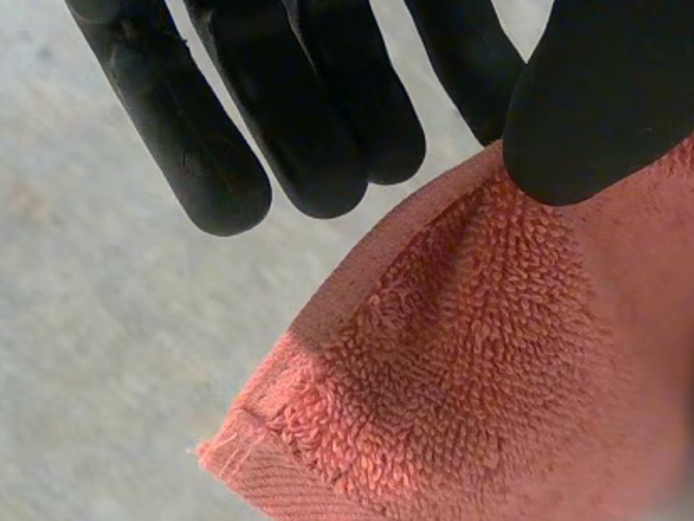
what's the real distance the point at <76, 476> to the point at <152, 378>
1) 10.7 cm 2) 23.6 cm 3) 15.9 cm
1)

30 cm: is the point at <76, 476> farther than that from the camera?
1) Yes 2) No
1)

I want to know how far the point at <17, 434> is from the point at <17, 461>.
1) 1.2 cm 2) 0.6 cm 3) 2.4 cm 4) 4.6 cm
3)

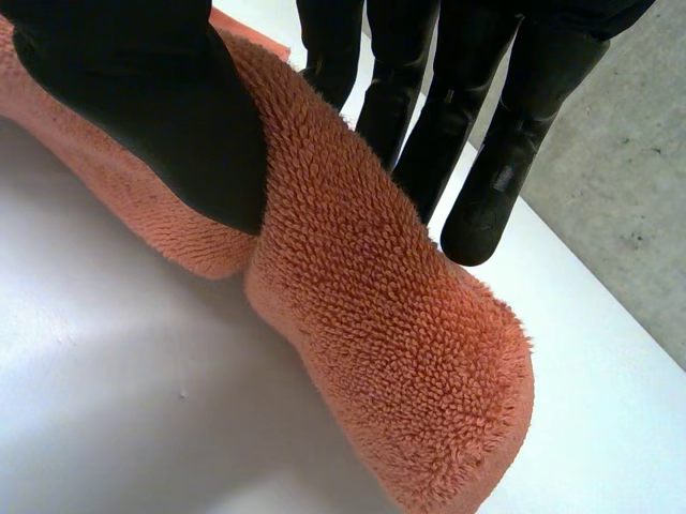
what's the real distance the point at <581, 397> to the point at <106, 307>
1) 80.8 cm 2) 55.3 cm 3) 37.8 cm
3)

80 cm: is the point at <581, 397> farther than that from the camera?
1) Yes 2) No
2)

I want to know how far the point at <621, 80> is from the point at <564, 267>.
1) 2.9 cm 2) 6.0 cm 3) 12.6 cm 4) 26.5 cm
4)

